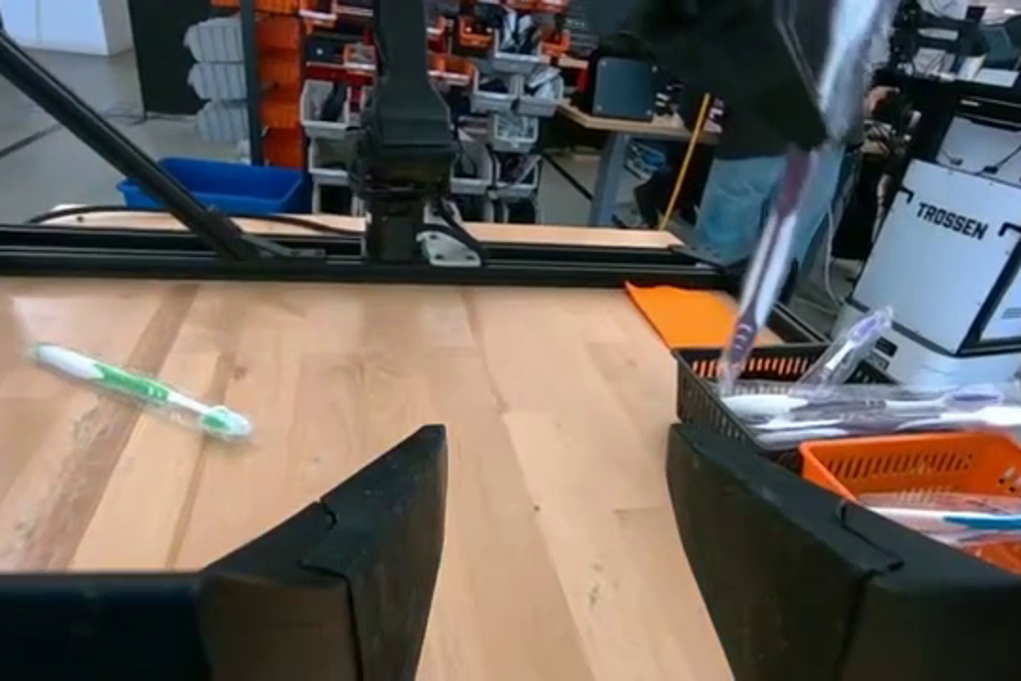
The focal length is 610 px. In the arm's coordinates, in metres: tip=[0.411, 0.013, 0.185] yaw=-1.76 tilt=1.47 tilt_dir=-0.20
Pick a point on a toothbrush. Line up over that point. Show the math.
Toothbrush: at (218, 419)
Spot straight below the gripper: below the picture
Error right in the picture ≈ -0.166 m
Error up in the picture ≈ 0.221 m
Picture right, in the arm's axes = (cos(yaw), sin(yaw)) = (cos(-1.76), sin(-1.76)) = (-0.188, -0.982)
Picture up, in the arm's axes = (-sin(yaw), cos(yaw)) = (0.982, -0.188)
Move = error right × picture right + error up × picture up = -0.166 × (-0.188, -0.982) + 0.221 × (0.982, -0.188) = (0.248, 0.121) m
Goal = tip + move = (0.411, 0.013) + (0.248, 0.121) = (0.659, 0.134) m
Length of the move = √(0.248² + 0.121²) = 0.276 m
Lined up to begin with (within 0.02 m)? 0.276 ≥ 0.02, so no
